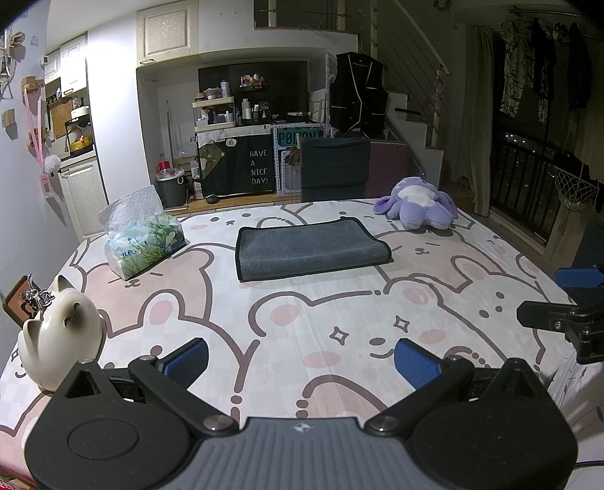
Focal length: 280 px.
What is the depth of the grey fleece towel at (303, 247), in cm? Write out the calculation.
Physical size ≈ 30.7 cm
Edge pixels: (235, 255), (379, 240)
Size in the image = sqrt((379 - 235)^2 + (255 - 240)^2) = 145 px
Depth = focal length * physical size / size in the image = 280 * 30.7 / 145 = 59.3 cm
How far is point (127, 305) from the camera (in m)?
0.45
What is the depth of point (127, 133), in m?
1.67
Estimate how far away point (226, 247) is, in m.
0.61
